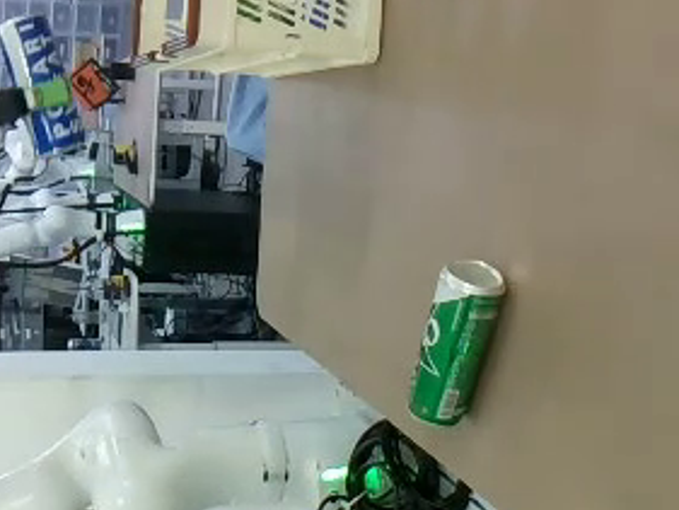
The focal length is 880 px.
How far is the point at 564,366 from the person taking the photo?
61.8 centimetres

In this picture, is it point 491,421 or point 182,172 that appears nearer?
point 491,421

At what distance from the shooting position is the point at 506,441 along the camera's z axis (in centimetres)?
68.3

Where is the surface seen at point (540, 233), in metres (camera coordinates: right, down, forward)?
(0.151, -0.019, 0.651)

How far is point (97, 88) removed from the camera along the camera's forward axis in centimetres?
318.0

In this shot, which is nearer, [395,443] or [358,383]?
[358,383]

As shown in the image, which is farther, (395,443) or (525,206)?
(395,443)

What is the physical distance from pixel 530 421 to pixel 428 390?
101 millimetres

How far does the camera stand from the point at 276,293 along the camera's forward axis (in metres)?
1.229

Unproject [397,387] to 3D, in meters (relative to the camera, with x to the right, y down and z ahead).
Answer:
(0.059, 0.132, 0.865)

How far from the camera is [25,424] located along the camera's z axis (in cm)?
186.7

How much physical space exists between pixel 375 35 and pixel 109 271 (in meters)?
2.216

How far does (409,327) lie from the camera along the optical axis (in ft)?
2.787

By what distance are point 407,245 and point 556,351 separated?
0.261 m

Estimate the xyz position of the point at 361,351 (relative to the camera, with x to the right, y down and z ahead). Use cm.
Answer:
(2.4, 10.5, 95.2)

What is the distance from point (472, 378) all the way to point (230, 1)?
438 mm

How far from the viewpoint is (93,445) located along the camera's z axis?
1.043 m

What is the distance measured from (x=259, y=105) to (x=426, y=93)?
0.878 meters

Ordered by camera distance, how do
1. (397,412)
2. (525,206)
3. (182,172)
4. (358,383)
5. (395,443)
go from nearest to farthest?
(525,206) < (397,412) < (358,383) < (395,443) < (182,172)

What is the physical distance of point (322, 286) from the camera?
1.071 meters

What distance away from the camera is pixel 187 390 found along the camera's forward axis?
2.048m

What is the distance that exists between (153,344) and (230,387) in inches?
57.13

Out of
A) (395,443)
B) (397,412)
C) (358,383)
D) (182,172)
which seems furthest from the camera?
(182,172)
